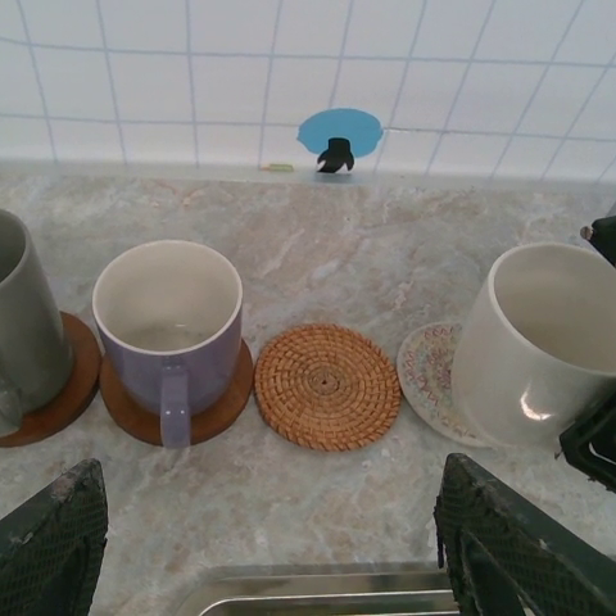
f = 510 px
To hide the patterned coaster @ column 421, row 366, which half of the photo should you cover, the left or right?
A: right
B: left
A
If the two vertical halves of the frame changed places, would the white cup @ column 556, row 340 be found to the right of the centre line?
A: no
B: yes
A
